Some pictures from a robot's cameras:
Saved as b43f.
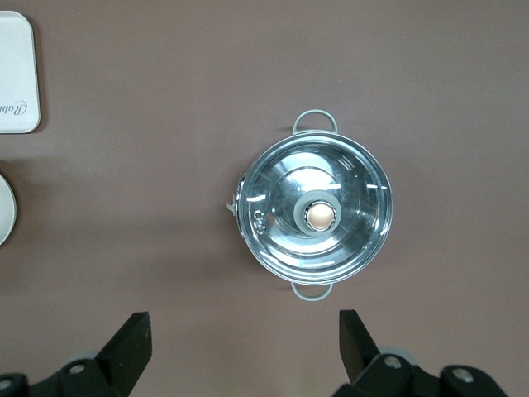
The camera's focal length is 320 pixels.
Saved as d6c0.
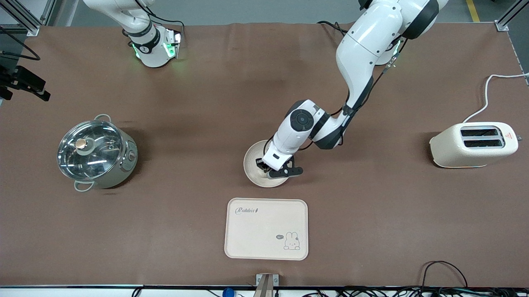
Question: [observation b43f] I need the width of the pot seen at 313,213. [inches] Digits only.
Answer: 9.8

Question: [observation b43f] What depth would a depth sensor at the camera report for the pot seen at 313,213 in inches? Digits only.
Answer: 17.8

